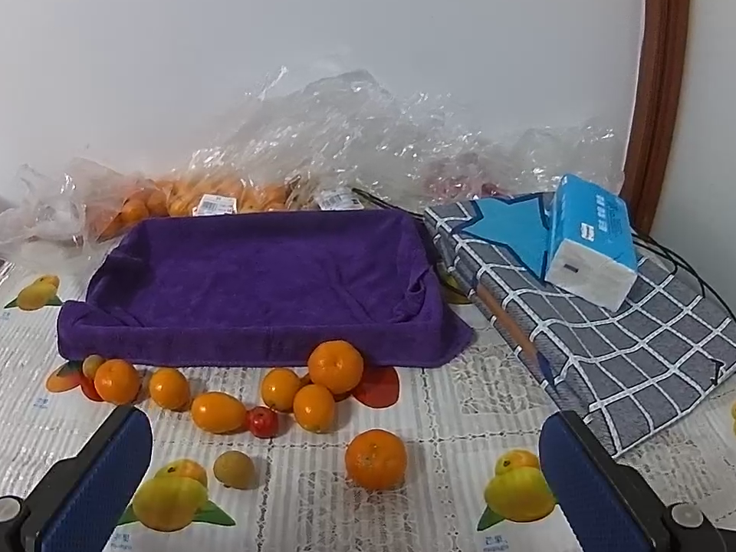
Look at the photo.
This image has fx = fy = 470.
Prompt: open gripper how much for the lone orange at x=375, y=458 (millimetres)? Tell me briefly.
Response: From the image, the width of the lone orange at x=375, y=458 is estimated at 42 mm.

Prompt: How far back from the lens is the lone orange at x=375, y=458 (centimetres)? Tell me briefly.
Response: From the viewpoint of this photo, the lone orange at x=375, y=458 is 29.4 cm away.

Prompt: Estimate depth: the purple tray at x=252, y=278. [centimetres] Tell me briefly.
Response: Looking through the camera, the purple tray at x=252, y=278 is about 50.1 cm away.

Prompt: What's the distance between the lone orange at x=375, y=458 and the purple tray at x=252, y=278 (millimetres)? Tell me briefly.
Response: Between the lone orange at x=375, y=458 and the purple tray at x=252, y=278, the distance is 266 mm.

